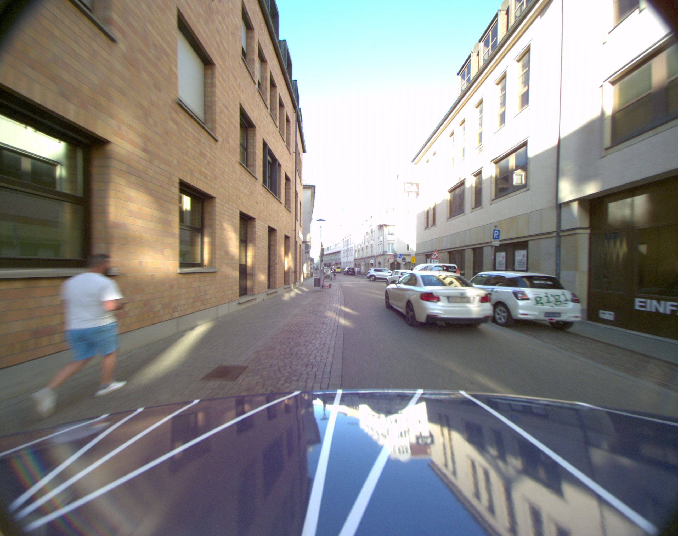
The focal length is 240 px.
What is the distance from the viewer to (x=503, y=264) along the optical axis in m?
11.7

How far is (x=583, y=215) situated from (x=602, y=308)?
309cm

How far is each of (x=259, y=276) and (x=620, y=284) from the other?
12318 millimetres

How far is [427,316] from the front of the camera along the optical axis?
498cm

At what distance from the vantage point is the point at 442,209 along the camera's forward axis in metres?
17.9

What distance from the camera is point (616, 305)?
717 centimetres

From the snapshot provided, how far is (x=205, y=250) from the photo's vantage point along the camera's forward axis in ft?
22.1

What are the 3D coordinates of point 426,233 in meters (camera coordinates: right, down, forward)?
(7.64, -3.25, 21.11)

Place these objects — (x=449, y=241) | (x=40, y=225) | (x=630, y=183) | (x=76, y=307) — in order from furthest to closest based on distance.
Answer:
(x=449, y=241)
(x=630, y=183)
(x=40, y=225)
(x=76, y=307)

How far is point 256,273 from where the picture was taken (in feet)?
32.6

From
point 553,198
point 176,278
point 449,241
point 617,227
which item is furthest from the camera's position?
point 449,241

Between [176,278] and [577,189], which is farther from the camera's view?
[577,189]

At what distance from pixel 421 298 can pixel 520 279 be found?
127 inches

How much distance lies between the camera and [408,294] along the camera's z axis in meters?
6.30

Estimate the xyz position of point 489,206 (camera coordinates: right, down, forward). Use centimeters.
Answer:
(788, -338, 1261)

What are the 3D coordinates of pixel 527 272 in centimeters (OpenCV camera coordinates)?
(813, 6, 1033)

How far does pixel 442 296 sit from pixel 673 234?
250 inches

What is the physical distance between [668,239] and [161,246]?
39.7 feet

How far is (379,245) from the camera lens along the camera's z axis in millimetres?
37921

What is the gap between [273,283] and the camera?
1279 centimetres

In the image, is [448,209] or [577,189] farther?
[448,209]

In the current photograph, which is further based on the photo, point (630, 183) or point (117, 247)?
point (630, 183)

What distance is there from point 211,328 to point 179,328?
3.33 ft
